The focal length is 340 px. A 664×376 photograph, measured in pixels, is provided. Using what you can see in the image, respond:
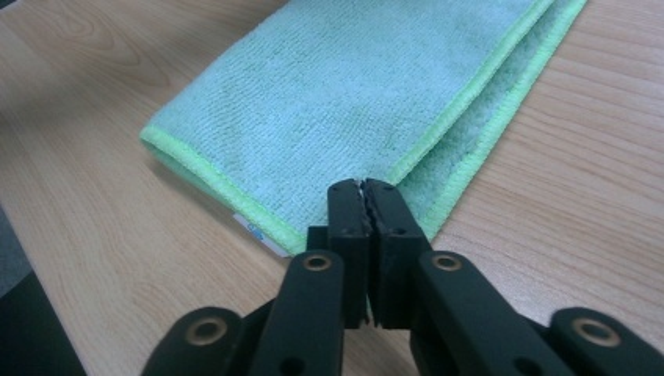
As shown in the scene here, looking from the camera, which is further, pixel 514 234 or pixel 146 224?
pixel 146 224

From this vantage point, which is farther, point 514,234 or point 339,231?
point 514,234

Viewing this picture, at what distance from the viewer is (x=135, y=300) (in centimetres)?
12.0

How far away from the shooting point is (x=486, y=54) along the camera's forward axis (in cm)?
14.3

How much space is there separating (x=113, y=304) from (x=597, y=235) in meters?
0.162

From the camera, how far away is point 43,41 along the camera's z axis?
0.854ft

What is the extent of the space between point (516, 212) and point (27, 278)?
0.637ft

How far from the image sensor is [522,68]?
0.144m

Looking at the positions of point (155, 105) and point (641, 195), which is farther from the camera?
point (155, 105)

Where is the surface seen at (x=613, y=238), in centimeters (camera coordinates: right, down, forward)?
(8.5, 1.5, 10.2)

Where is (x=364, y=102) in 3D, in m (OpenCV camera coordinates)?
(0.013, -0.034, 0.136)

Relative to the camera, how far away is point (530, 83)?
14.2cm

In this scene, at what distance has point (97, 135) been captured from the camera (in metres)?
0.180

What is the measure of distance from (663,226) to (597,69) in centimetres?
7.3

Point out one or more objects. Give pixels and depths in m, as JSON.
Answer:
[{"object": "small white label", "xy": [259, 234], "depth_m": 0.109}]

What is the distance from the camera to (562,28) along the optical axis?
15.6 centimetres

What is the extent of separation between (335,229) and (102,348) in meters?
0.096

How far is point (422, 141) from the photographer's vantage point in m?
0.114
